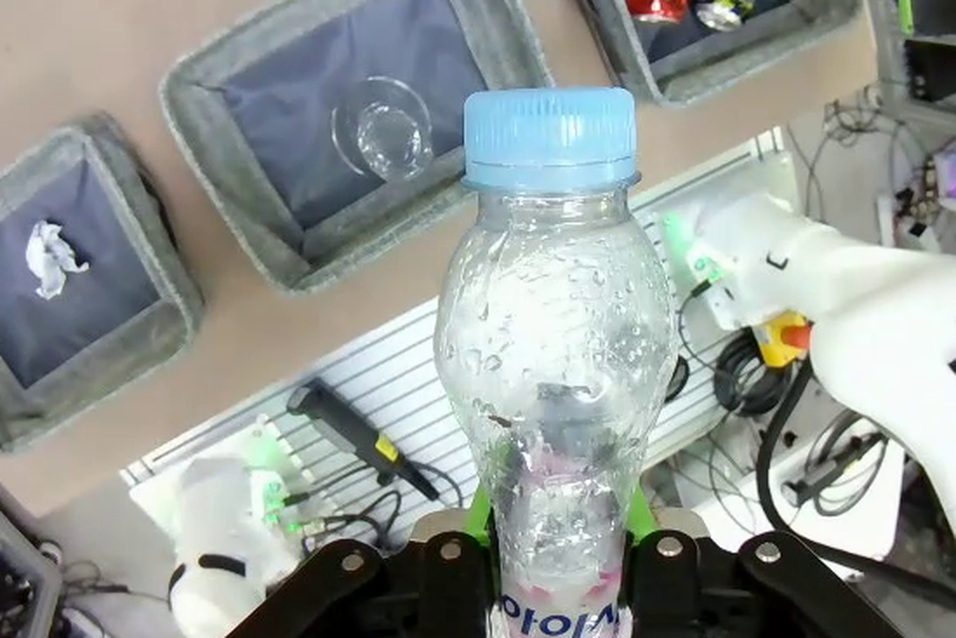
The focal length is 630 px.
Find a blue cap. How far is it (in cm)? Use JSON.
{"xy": [534, 138], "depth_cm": 9.4}
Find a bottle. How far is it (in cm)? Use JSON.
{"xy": [553, 329], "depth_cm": 9.6}
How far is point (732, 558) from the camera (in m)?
0.106
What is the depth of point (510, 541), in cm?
11.1
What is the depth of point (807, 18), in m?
0.602
